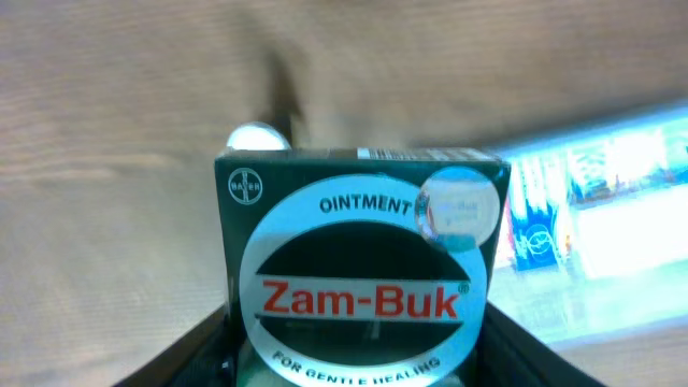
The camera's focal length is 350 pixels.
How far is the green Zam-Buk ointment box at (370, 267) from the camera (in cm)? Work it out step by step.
Actual size ≈ 5.7 cm
Edge pixels: (227, 267), (491, 267)
Size in the image = 491 − 227 = 264 px
Distance from the camera = focal length × actual size ÷ size in the image = 350 × 5.7 ÷ 264 = 7.6 cm
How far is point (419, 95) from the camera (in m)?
0.297
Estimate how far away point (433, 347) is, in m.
0.078
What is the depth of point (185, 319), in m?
0.350
